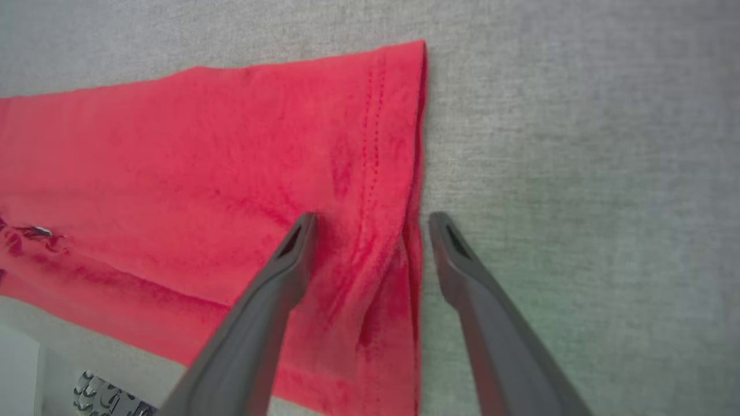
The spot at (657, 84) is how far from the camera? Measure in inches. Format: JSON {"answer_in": 3.3}
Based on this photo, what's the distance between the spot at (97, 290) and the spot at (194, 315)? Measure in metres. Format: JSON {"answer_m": 0.074}
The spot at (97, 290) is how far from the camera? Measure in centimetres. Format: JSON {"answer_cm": 16.0}
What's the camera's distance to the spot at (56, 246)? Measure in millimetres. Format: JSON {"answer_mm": 175}
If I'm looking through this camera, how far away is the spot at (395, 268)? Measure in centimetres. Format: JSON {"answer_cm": 10.3}
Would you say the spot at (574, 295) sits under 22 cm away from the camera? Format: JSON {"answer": true}
